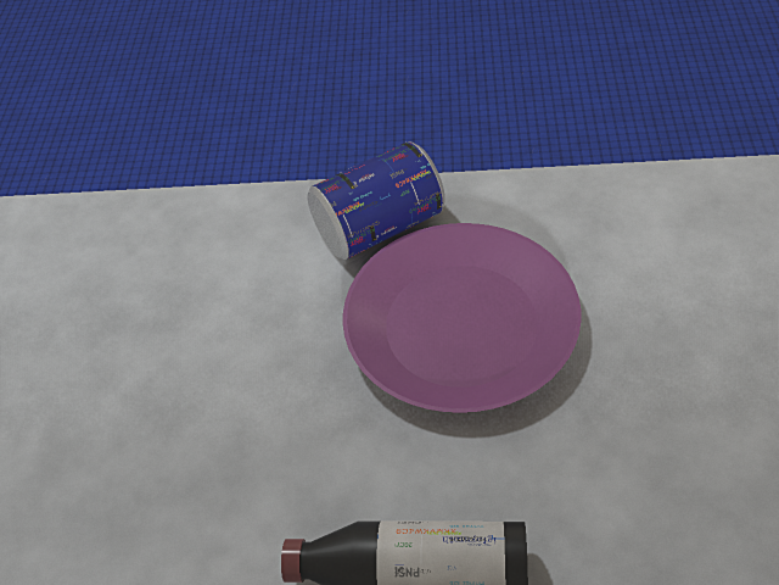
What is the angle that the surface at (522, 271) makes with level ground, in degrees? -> 29°.
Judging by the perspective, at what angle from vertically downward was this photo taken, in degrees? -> 39°.
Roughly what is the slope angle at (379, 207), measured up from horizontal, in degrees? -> 54°.
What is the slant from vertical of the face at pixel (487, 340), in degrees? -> 90°.
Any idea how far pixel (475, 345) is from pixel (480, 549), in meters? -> 0.210 meters.
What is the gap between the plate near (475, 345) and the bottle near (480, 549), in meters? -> 0.096 meters.
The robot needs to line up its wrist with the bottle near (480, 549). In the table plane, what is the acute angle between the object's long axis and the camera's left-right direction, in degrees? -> 3°.
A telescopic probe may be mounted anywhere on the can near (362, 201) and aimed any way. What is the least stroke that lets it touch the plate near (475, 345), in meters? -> 0.008 meters.
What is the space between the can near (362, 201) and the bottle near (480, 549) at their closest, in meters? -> 0.262 meters.
